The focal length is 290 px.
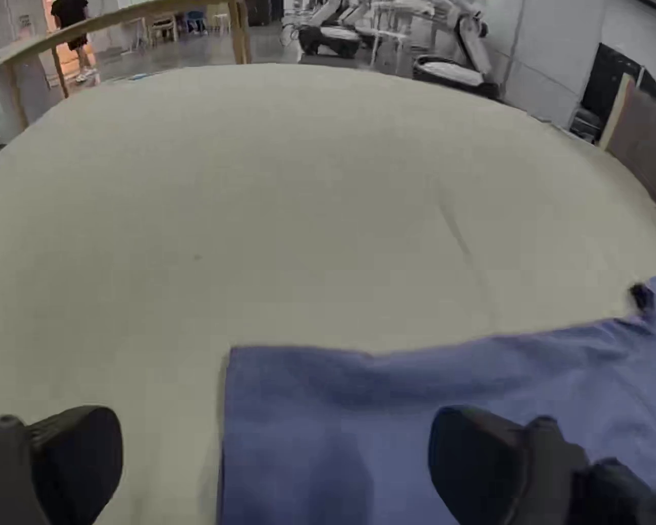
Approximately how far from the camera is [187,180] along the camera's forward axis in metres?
0.26

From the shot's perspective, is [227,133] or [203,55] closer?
[227,133]

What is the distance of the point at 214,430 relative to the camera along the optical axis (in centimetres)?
12.1

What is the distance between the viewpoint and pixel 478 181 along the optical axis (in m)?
0.32

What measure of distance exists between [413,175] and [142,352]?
0.987 feet

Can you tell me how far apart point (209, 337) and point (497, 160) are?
45.5cm

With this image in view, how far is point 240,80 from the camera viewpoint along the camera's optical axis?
530 mm

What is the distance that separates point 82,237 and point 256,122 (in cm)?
27.1

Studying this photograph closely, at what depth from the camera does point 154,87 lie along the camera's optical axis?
508 mm

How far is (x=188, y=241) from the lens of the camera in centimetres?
20.4

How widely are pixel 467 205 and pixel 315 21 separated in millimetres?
3499

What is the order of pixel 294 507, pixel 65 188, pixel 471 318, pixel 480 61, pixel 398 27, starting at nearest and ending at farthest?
pixel 294 507
pixel 471 318
pixel 65 188
pixel 480 61
pixel 398 27

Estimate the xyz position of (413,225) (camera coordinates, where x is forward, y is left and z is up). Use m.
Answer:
(0.245, -0.074, 0.031)

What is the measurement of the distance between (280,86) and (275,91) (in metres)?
0.04

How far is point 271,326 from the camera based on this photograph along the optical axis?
165 mm

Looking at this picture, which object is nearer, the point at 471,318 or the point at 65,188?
the point at 471,318

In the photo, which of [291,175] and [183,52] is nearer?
[291,175]

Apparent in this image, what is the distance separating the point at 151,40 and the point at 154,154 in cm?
660.6

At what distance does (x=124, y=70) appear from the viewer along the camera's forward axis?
3055 millimetres

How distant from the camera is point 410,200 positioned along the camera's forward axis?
0.27 m

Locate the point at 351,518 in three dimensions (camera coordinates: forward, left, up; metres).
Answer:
(0.100, -0.017, -0.117)

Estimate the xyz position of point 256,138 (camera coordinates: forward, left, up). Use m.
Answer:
(0.329, 0.084, 0.155)

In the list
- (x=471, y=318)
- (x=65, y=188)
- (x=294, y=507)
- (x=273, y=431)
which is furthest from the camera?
(x=65, y=188)
